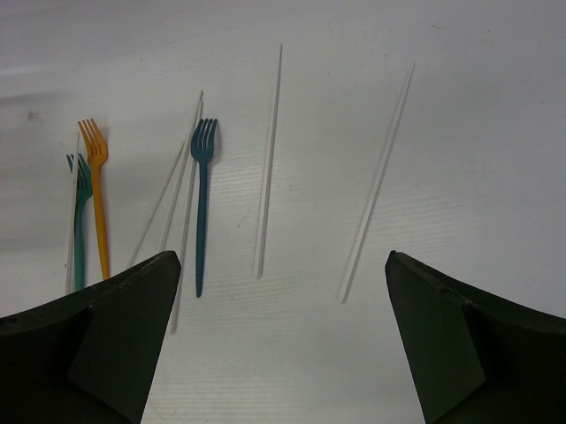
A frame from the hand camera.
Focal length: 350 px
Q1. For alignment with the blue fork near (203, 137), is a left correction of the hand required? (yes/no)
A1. Yes

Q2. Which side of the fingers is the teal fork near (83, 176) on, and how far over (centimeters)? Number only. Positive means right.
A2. -20.8

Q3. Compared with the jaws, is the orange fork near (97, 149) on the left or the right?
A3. left

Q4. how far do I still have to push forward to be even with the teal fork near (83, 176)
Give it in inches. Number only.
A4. 7.2

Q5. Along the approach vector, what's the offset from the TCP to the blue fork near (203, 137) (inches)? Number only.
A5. 7.7

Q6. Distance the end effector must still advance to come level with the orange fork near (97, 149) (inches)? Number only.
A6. 8.0

